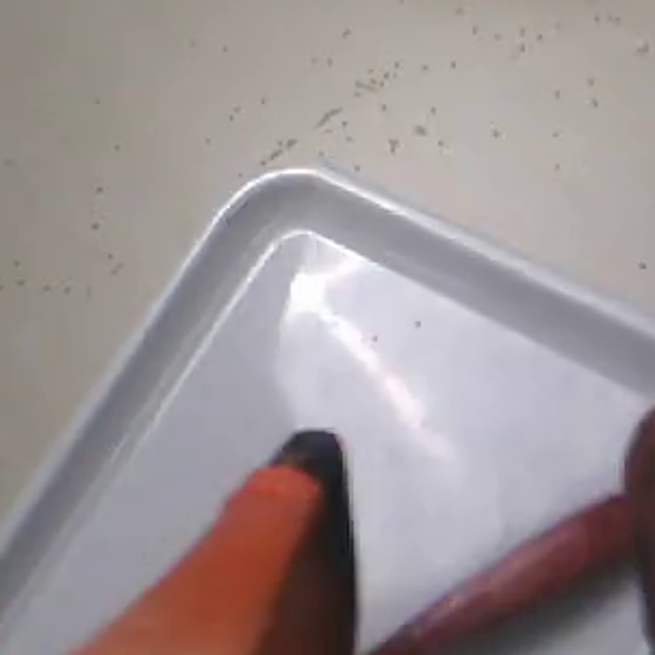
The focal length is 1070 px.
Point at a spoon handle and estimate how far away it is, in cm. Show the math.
Position in the image: (515, 593)
Opposite edges: (482, 571), (508, 621)
Apparent span = √((508 − 482)² + (621 − 571)²) = 56 px
Physical span ≈ 1.2 cm
Depth = focal length × physical span ÷ apparent span = 1070 × 1.2 ÷ 56 = 22.9 cm
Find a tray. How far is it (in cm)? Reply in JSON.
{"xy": [426, 371], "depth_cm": 30.0}
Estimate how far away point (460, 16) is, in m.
0.35
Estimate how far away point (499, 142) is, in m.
0.33
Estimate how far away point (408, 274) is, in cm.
31.7
